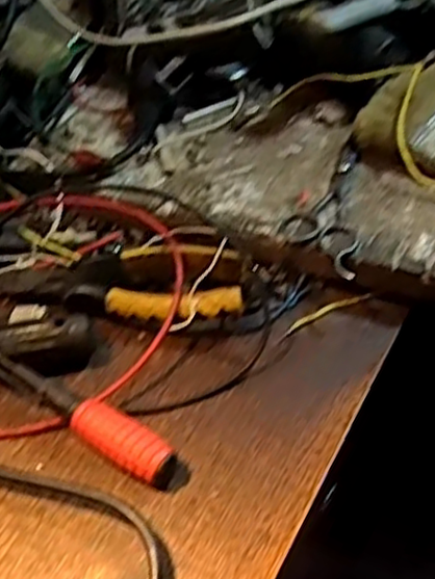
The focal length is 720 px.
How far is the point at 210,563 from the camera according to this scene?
32.1cm

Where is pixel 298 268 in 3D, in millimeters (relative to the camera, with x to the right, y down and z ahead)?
(51, -12, 452)

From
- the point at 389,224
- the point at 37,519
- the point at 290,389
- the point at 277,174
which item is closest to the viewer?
the point at 37,519

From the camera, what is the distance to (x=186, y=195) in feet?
1.600

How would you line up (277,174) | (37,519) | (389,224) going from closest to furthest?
1. (37,519)
2. (389,224)
3. (277,174)

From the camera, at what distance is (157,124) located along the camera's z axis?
0.533m

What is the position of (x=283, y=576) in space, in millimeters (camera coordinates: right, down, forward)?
(59, 259, 612)

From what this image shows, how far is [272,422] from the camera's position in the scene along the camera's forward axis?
0.381 meters

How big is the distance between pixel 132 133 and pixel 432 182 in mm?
211

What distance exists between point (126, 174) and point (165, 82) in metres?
0.083

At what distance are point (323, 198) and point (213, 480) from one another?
20.1 centimetres

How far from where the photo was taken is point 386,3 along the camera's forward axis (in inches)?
20.67

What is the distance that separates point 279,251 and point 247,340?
62mm

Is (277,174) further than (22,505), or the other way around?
(277,174)

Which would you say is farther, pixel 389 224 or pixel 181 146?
pixel 181 146

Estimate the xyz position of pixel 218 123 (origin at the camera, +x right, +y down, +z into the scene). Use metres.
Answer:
(0.003, -0.114, 0.540)

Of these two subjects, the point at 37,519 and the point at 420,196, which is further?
the point at 420,196

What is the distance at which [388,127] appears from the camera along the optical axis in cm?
48.1

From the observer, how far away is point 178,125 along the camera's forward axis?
0.539 metres

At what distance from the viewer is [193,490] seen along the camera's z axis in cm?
35.3

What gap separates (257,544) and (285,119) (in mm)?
323

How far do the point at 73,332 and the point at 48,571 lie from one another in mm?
134

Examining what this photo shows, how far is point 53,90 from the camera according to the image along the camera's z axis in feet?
1.961
